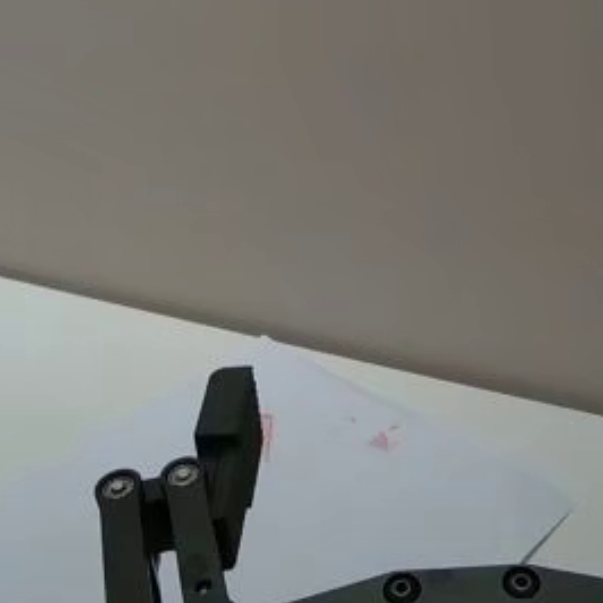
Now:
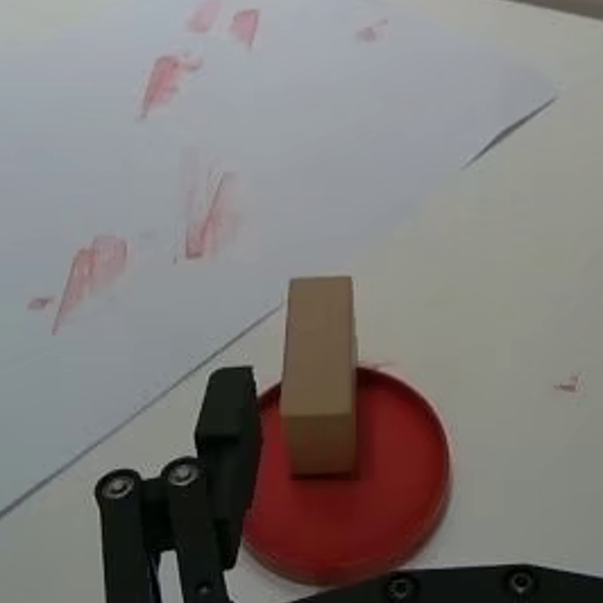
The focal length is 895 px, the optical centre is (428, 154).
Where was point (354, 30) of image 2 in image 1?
[367, 436]
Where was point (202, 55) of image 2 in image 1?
hidden
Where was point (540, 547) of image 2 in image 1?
out of view
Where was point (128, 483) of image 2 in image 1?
on the gripper
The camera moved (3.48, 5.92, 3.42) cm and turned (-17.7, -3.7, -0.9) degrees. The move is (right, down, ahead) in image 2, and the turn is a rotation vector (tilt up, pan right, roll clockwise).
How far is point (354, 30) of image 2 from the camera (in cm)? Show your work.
Same point in image 1: (367, 436)
Lens distortion: small
With the camera's turn undone = (367, 436) rotated by (17.7, 3.7, 0.9) degrees = (425, 150)
Disparity in y = 150 - 30 = 120 px
Pixels from centre = 150 - 154 = -4 px
Depth = (focal length * move down - pixels from centre * move ahead) / disparity = (895 * 5.92 - (-4) * 3.42) / 120 = (5298.4 - (-13.68)) / 120 = 5312.08 / 120 = 44.3 cm
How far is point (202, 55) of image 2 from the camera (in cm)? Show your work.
Same point in image 1: hidden, so can't triangulate
Depth ~ 42.2 cm
